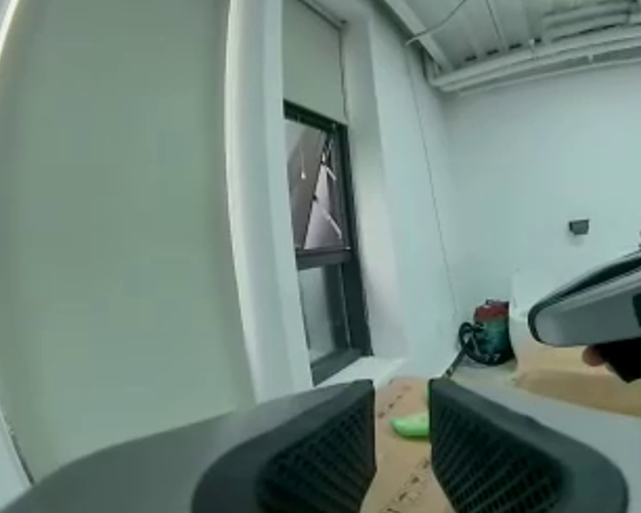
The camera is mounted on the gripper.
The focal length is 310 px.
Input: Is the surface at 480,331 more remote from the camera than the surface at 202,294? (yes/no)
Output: yes
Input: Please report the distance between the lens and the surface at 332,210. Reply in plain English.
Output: I'd say 183 centimetres.
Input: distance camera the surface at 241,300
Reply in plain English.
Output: Its depth is about 117 centimetres.
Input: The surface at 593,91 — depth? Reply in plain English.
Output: It's 186 centimetres away.
